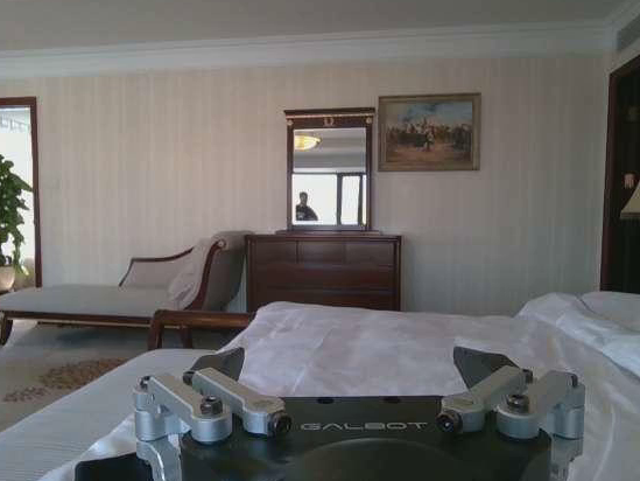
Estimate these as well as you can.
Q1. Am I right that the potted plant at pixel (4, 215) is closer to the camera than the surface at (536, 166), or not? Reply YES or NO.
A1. NO

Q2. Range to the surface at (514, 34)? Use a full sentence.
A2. From the look of it, the surface at (514, 34) is 3.54 m from the camera.

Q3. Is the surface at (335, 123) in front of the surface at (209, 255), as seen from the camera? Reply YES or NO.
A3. NO

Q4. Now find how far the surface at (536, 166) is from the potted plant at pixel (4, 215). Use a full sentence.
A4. The estimated distance from the surface at (536, 166) to the potted plant at pixel (4, 215) is 5.48 m.

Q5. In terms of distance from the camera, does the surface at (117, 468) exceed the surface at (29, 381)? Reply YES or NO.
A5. NO

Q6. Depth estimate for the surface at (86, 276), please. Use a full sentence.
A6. In camera coordinates, the surface at (86, 276) has a depth of 4.15 m.

